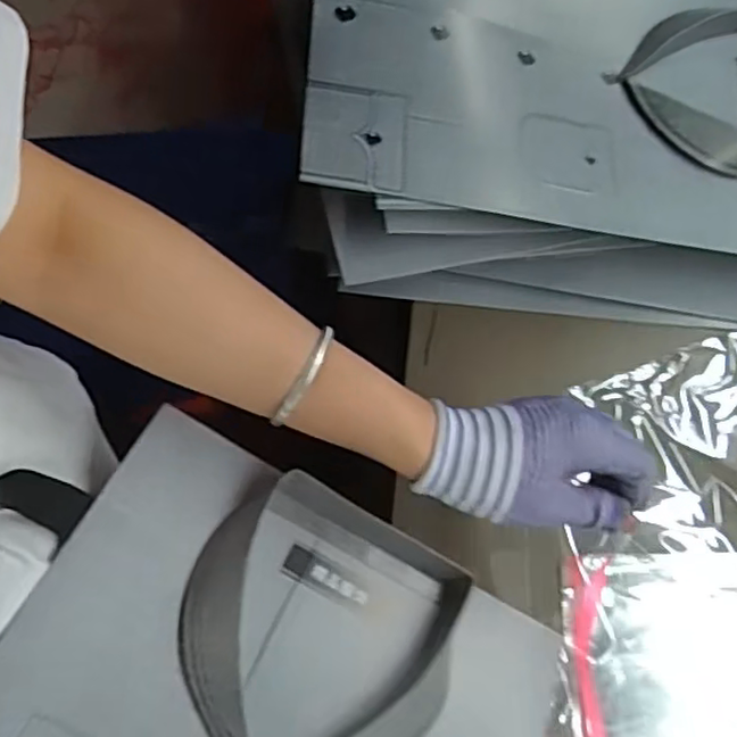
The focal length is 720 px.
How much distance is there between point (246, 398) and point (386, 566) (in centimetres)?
13.1

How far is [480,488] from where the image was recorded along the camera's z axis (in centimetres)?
36.7

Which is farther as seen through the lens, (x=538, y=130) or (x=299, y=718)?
(x=538, y=130)

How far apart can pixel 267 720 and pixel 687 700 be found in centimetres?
31.0

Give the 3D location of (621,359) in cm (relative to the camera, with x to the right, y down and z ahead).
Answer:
(20.6, -0.7, 58.3)

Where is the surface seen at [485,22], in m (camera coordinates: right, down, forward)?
(0.085, -0.254, 0.521)

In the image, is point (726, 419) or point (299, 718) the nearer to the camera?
point (299, 718)

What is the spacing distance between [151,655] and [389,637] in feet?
0.43

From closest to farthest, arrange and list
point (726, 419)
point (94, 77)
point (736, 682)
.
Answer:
point (736, 682) → point (726, 419) → point (94, 77)

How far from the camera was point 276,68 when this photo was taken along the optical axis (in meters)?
1.48

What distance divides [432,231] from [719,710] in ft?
1.27

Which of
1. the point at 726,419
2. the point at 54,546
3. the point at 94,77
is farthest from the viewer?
the point at 94,77

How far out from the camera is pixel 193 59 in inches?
59.91

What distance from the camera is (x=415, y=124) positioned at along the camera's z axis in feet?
1.58

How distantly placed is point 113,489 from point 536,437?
0.730ft

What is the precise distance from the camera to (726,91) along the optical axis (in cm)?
57.2

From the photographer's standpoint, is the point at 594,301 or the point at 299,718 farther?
the point at 594,301

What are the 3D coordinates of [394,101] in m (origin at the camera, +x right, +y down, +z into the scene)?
(0.017, -0.181, 0.482)

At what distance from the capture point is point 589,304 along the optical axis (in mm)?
576

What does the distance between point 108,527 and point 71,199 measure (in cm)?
16.5

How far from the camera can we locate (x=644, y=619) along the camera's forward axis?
516 millimetres

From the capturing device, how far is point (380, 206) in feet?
1.51

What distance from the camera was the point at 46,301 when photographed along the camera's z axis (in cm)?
35.2
